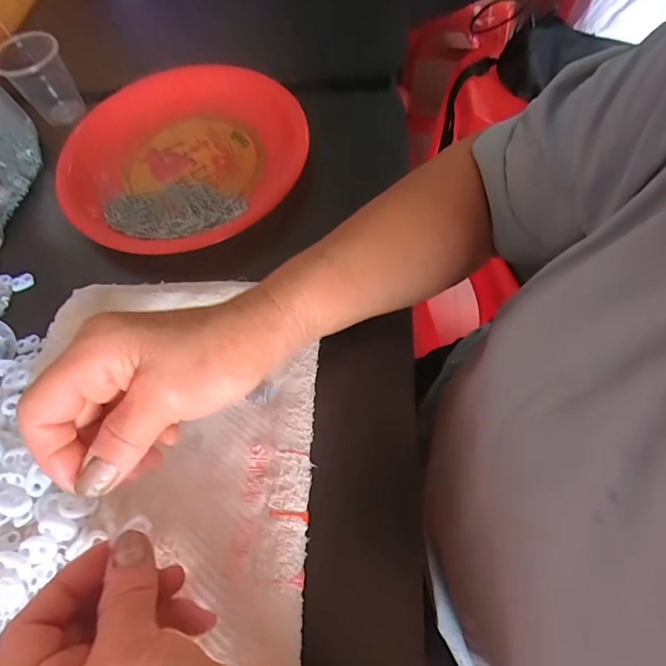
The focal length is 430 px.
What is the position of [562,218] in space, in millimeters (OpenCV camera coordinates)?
(139, -70, 262)

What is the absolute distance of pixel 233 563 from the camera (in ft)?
0.854

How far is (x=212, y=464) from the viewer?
0.287 metres

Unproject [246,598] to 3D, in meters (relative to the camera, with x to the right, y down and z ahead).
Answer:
(-0.050, 0.153, 0.249)

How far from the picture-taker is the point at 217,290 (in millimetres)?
343

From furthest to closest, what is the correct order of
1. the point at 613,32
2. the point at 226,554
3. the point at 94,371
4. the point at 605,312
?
the point at 613,32, the point at 226,554, the point at 605,312, the point at 94,371

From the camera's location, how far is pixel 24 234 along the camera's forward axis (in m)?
0.457

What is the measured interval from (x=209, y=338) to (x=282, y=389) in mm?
110

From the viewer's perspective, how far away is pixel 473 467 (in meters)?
0.289

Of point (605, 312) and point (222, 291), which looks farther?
point (222, 291)

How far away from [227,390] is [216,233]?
0.608 feet

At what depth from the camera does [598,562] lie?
189mm

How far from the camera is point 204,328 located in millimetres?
204

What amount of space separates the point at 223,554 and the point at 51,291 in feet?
1.275

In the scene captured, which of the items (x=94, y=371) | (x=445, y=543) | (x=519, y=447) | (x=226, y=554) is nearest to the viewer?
(x=94, y=371)

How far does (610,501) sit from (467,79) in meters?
0.872

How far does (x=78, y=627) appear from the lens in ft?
0.645

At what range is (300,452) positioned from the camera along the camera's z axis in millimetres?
280

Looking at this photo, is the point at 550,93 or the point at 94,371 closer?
the point at 94,371

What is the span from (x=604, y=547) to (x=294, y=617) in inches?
6.54

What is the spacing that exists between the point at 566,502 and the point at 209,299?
26.9cm

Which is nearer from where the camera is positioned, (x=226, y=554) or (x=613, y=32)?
(x=226, y=554)

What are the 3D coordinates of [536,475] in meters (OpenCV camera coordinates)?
(0.106, 0.074, 0.225)
